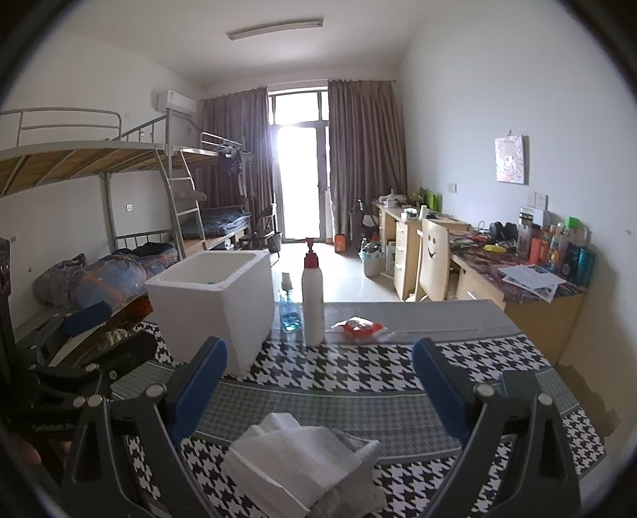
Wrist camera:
At what distance from the camera does pixel (260, 200) appear? A rough figure will do.
=> The estimated depth of pixel (260, 200) from the camera is 3.7 m.
Is pixel (304, 195) or is pixel (131, 155) the farther one from the camera?
=> For pixel (304, 195) versus pixel (131, 155), the deeper object is pixel (304, 195).
What distance separates pixel (467, 108) from the camera? A rough figure will do.
=> The distance from the camera to pixel (467, 108) is 1.4 m.
